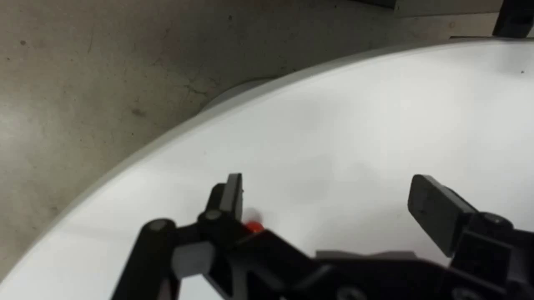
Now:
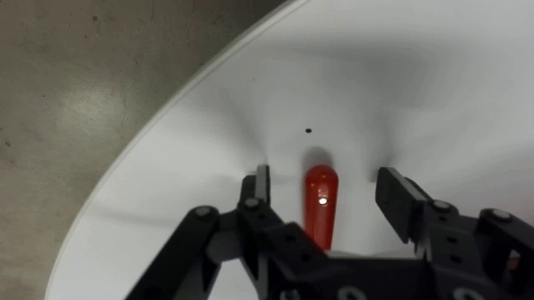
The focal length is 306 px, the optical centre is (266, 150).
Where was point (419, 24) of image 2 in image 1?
[321, 134]
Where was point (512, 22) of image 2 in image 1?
[375, 137]
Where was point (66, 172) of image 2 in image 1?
out of view
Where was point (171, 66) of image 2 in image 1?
[103, 100]
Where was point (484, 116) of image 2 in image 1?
[361, 191]
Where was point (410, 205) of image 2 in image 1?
on the gripper
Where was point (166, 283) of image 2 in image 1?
on the gripper
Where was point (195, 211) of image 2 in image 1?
on the gripper
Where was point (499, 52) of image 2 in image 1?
[368, 154]
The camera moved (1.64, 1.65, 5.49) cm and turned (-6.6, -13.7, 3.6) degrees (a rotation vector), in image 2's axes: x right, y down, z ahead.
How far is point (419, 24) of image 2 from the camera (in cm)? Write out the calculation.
Match in image 1: (321, 134)
Lens distortion: small
With the camera's turn undone = (321, 134) rotated by (6.6, 13.7, -3.6) degrees = (401, 89)
Disparity in y = 89 − 24 = 65 px
Pixels from centre = 89 − 150 = -61 px
Depth = (focal length × move down − pixels from centre × move ahead) / disparity = (306 × 1.65 − (-61) × 5.49) / 65 = (504.9 − (-334.89)) / 65 = 839.79 / 65 = 12.9 cm
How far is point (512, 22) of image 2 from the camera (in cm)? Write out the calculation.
Match in image 1: (375, 137)
Lens distortion: small
With the camera's turn undone = (375, 137) rotated by (6.6, 13.7, -3.6) degrees = (467, 87)
Disparity in y = 87 − 22 = 65 px
Pixels from centre = 87 − 150 = -63 px
Depth = (focal length × move down − pixels from centre × move ahead) / disparity = (306 × 1.65 − (-63) × 5.49) / 65 = (504.9 − (-345.87)) / 65 = 850.77 / 65 = 13.1 cm
